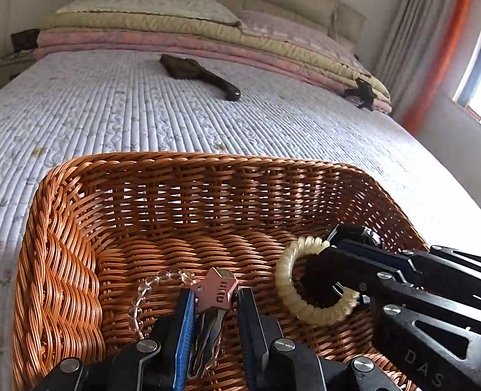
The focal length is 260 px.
The segment joining the quilted bed at <56, 119> and the surface at <393, 249> has a length of 43.4 cm.
The camera is separated from the basket at <65, 243> by 11.4 cm.
Comparing how far the quilted bed at <56, 119> and the surface at <396, 139> are from the camera, the nearer is the quilted bed at <56, 119>.
Depth comparison of the surface at <301, 85> and the pink star-shaped clip at <215, 292>: the farther is the surface at <301, 85>.
Measured from the camera, the surface at <346, 342> is 15.2 cm away.
Between the surface at <434, 261> and the surface at <393, 249>, the one lying at greater depth is the surface at <393, 249>.
In camera coordinates, the surface at <410, 340> has a depth of 6.6 cm.
